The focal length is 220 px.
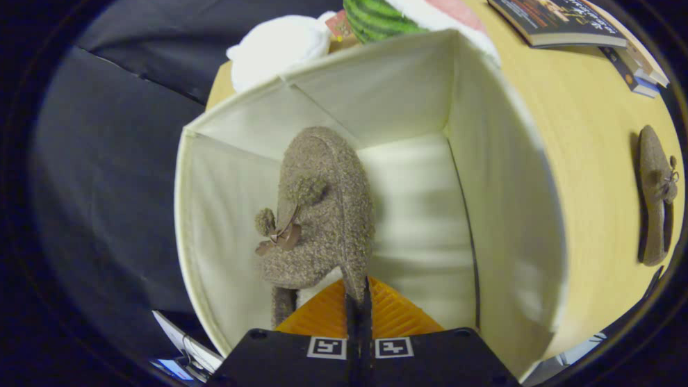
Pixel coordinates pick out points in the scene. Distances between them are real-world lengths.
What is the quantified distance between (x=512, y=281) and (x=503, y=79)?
0.412ft

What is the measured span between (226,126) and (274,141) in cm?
4.8

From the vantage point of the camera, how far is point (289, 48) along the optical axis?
0.227 m

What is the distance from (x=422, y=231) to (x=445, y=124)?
0.404ft

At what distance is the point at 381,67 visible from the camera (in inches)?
4.21

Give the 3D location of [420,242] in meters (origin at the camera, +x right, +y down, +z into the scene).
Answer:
(0.073, 0.056, 0.204)

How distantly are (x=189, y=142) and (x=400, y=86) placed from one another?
0.552 feet

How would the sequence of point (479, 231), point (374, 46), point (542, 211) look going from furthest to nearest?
1. point (479, 231)
2. point (374, 46)
3. point (542, 211)

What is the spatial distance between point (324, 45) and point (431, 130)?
0.202 m

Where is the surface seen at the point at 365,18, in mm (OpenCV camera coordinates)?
(17, -215, 167)

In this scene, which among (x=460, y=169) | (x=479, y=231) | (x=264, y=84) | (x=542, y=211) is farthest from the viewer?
(x=460, y=169)

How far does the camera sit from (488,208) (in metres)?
0.129

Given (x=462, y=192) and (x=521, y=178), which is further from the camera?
(x=462, y=192)

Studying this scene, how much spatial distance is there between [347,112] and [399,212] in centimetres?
12.2

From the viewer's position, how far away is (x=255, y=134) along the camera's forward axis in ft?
0.565

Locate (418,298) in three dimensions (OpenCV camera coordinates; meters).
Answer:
(0.072, 0.124, 0.194)

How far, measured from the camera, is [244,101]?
12.9 cm

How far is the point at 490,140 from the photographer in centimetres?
9.7

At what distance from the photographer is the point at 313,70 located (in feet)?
0.351

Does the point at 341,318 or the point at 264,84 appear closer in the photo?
the point at 341,318

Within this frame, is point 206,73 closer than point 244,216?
No

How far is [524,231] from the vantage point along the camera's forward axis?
7.9 cm

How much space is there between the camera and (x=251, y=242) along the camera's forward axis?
0.585ft
